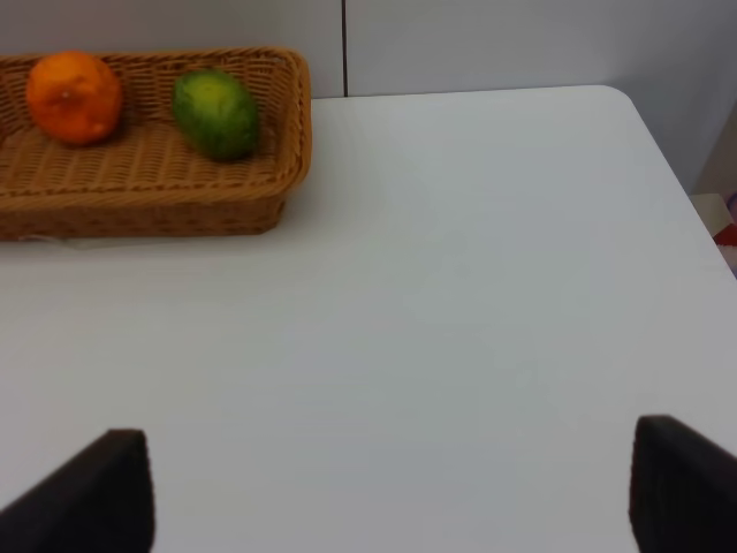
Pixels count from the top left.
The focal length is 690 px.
Q: Can you tell me the distance from the gripper's fingers to the tan basket at (x=151, y=207)? [centimetres]
A: 39.8
